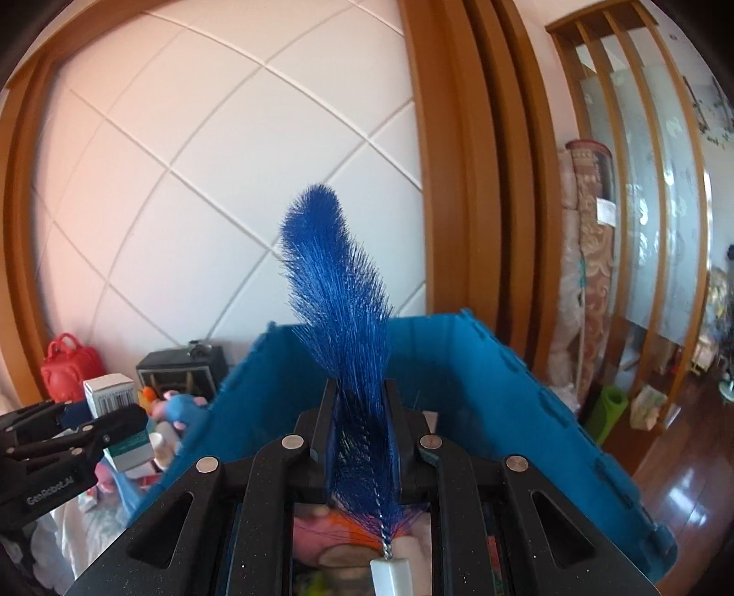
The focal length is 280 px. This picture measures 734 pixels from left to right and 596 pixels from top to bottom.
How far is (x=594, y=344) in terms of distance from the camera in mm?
829

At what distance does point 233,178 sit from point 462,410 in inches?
31.03

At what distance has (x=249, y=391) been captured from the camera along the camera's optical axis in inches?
14.43

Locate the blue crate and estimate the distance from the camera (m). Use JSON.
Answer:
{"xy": [482, 367], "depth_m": 0.417}

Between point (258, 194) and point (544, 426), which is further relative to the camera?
point (258, 194)

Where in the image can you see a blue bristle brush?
(342, 294)

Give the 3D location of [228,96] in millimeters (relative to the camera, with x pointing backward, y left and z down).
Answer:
(-570, 383, -622)

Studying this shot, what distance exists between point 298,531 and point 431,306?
63.3cm

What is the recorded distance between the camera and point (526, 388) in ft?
0.941

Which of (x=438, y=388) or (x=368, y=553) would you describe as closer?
(x=368, y=553)

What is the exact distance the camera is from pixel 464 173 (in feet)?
2.160

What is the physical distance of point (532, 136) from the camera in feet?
2.092

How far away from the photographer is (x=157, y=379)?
633 millimetres

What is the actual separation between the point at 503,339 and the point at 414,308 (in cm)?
30.9

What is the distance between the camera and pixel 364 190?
0.735m

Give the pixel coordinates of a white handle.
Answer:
[392, 573]

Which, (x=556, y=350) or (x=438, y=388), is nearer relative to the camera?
(x=438, y=388)

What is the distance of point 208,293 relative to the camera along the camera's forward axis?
0.732 metres

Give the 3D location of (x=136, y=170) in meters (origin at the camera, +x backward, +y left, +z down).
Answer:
(-0.569, 0.676, -0.429)

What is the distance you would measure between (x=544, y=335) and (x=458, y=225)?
495mm
